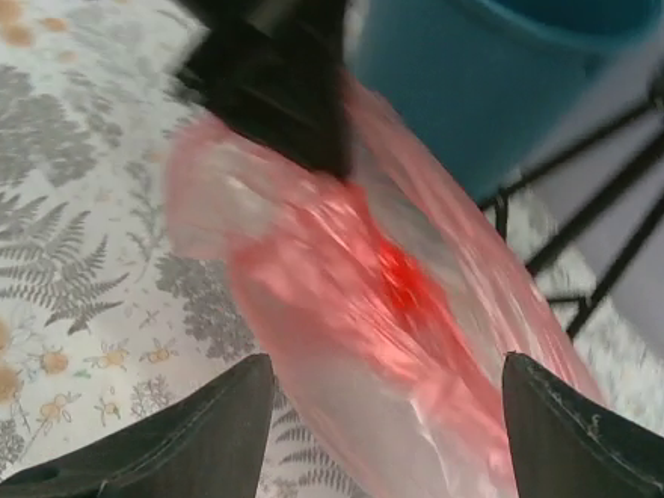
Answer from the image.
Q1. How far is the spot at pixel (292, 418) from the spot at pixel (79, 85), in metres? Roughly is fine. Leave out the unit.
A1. 0.40

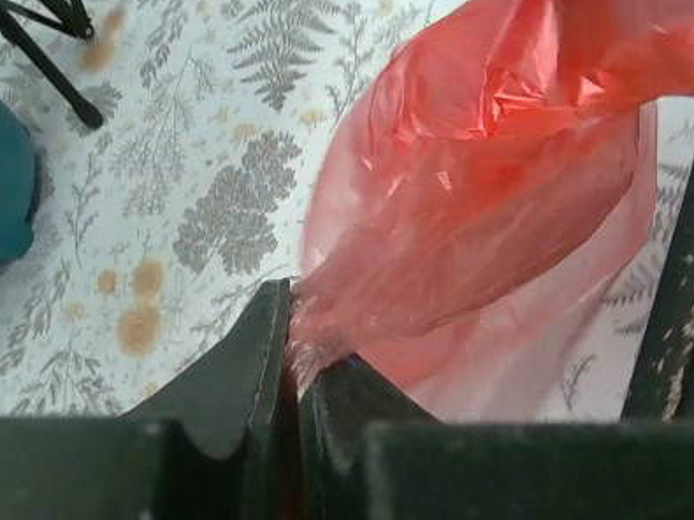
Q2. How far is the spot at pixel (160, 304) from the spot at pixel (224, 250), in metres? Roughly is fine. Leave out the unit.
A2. 0.07

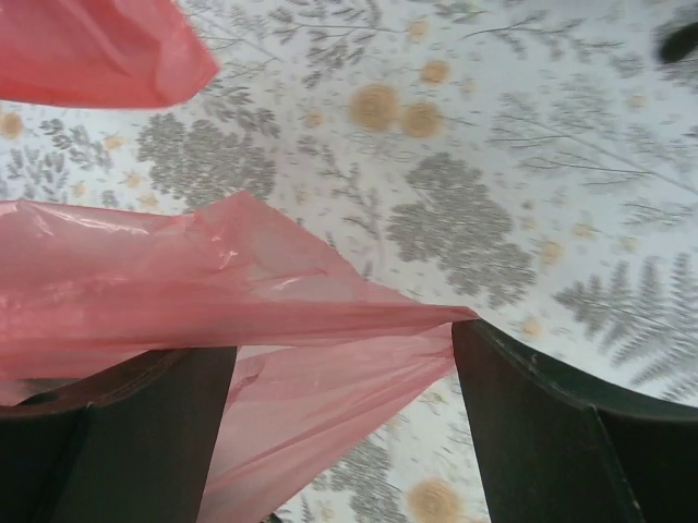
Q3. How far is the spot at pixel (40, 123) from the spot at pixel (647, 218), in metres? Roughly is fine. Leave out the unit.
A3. 0.57

